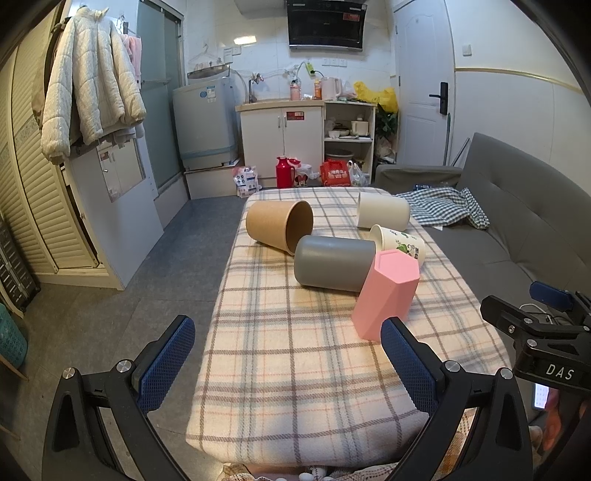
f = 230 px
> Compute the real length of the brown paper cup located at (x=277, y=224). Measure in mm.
roughly 115 mm
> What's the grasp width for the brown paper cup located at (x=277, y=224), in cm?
roughly 7.7 cm
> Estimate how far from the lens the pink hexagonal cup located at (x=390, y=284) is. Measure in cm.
roughly 19.3 cm
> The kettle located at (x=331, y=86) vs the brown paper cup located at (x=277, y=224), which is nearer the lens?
the brown paper cup
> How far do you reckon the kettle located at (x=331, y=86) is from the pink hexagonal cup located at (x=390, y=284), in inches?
roughly 82.5 in
